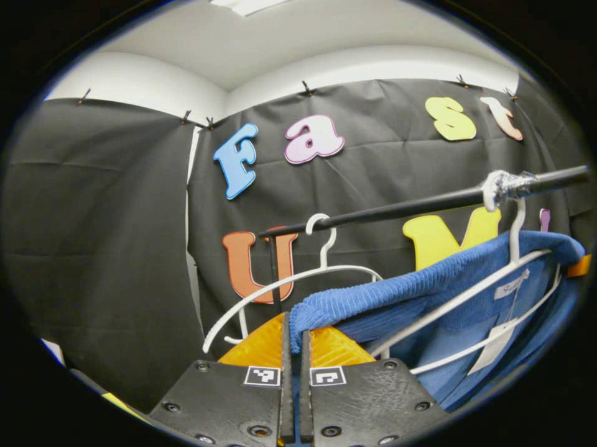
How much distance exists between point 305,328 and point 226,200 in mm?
715

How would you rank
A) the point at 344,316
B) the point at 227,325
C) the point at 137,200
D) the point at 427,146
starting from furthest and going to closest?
the point at 227,325, the point at 137,200, the point at 427,146, the point at 344,316

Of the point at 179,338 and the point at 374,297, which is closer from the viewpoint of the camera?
the point at 374,297

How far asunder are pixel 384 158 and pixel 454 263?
0.514 meters

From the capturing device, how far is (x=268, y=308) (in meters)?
0.609

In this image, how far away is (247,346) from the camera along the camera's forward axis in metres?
0.088

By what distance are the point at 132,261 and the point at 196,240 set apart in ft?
0.976

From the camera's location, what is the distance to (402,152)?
52.1 centimetres

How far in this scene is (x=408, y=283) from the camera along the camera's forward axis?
0.406 ft

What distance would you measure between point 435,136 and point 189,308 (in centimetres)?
114.7

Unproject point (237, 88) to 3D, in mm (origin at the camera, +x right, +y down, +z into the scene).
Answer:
(-615, -1571, 1513)

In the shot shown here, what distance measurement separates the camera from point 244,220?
702mm

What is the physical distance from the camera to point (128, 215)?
53.4 centimetres

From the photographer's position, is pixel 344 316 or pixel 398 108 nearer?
pixel 344 316

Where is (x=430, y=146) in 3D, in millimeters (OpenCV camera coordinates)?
(417, -279, 486)

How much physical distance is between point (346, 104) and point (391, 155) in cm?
30.1

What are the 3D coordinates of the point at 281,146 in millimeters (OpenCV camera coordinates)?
(-62, -322, 678)

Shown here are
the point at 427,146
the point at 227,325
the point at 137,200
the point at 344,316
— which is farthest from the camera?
the point at 227,325

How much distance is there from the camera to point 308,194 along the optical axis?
0.619 meters

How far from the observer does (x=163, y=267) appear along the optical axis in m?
0.611

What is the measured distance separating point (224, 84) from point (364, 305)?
230.1 cm

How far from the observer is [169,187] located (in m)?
0.696

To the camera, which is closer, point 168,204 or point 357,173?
point 357,173
